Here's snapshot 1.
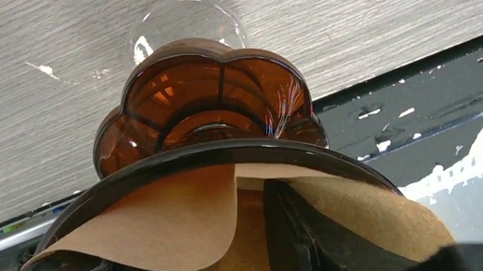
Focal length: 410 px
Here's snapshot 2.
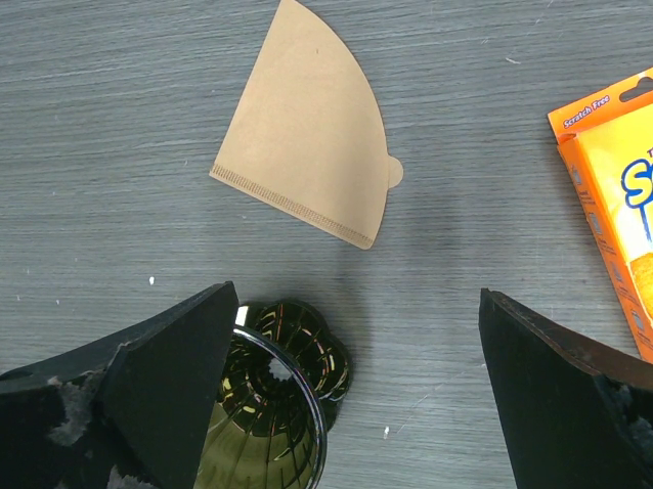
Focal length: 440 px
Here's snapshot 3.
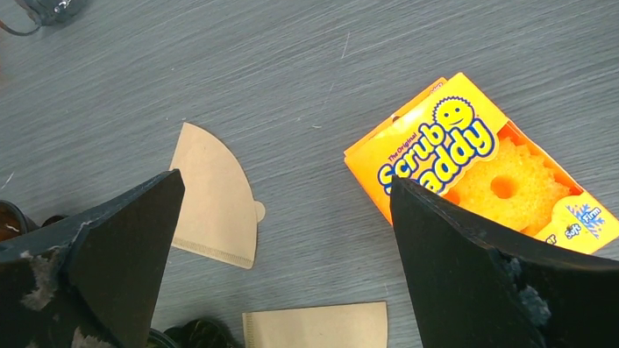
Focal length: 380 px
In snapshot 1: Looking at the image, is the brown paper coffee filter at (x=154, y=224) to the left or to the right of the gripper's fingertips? Left.
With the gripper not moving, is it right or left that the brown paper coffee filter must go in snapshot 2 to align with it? Right.
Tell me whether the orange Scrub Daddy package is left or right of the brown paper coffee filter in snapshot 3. Right.
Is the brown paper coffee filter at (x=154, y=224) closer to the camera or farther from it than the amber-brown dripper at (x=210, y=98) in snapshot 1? Closer.
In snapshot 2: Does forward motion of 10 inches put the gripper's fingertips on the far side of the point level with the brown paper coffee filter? Yes.
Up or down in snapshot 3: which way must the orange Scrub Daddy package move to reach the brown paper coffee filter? Down.
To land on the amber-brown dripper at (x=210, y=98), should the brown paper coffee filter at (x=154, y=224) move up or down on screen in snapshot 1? Up.
